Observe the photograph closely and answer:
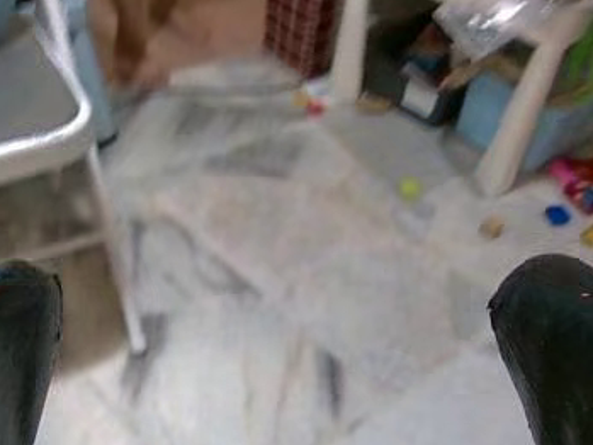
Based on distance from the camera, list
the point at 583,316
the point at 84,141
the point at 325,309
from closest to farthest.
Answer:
the point at 583,316, the point at 84,141, the point at 325,309

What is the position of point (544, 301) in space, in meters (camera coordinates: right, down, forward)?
(0.032, 0.010, 0.092)

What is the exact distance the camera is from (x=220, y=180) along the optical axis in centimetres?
131.3

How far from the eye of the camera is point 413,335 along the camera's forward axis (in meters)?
1.100

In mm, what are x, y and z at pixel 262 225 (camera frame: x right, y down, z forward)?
(-63, 5, 1238)

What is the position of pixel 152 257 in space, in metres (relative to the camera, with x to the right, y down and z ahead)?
(-0.246, 0.059, 1.153)

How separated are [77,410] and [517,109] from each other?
89.5 centimetres

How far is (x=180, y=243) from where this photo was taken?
118.3cm

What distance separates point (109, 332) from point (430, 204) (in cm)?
64.6

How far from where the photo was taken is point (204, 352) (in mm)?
1026

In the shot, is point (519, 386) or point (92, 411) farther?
point (92, 411)

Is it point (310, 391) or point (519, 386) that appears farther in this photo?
point (310, 391)

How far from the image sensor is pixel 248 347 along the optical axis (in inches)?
41.09

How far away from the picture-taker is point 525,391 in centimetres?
9.8

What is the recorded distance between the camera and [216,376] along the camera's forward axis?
999mm

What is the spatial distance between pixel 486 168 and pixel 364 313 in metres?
0.428

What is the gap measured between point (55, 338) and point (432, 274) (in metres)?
1.133

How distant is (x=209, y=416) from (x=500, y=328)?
89.5 centimetres

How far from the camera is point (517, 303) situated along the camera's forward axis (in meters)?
0.099

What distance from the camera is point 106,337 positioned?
102.3cm

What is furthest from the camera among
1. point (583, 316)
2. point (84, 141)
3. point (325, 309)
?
point (325, 309)

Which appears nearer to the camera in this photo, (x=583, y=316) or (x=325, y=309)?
(x=583, y=316)

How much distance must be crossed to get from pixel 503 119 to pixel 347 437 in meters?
0.666
